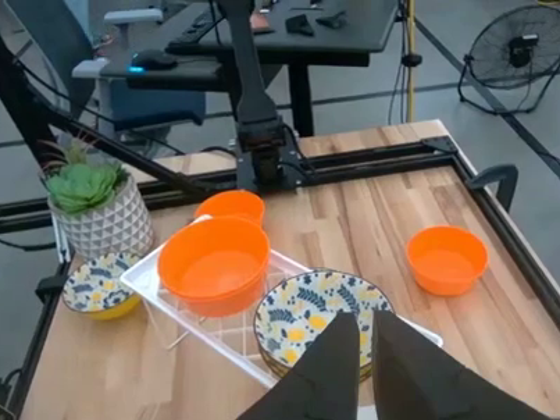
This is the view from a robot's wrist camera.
Query: Actual length of the potted green plant, please. A rough figure will do. Spell it out.
Result: One hundred seventy-nine millimetres.
Query: Confirm or deny: the potted green plant is wider than 60 millimetres. Reply YES or NO.
Result: YES.
Query: I'd like to know the width of the plain orange mini bowl seen at x=445, y=251. A rough figure will do. Spell it out.
Result: One hundred fourteen millimetres.
